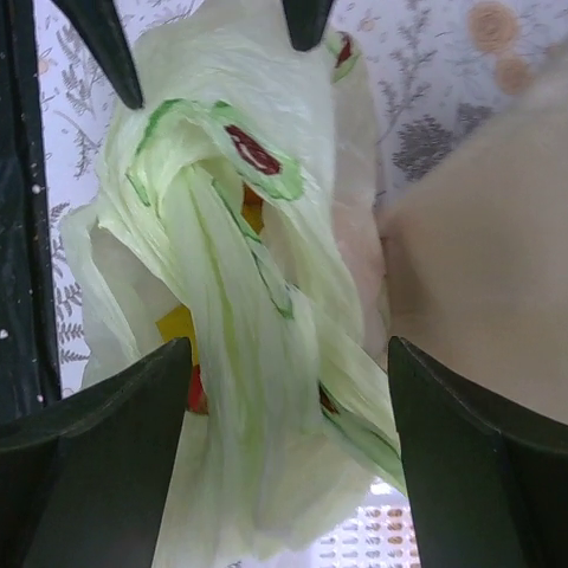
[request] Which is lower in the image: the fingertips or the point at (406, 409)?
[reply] In the image, the point at (406, 409) appears lower than the fingertips.
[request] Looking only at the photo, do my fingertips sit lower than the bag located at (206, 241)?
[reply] Yes.
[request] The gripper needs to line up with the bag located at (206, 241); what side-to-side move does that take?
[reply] Estimate: 2.6 centimeters left.
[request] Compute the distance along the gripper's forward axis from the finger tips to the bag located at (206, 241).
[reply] 2.5 centimeters.
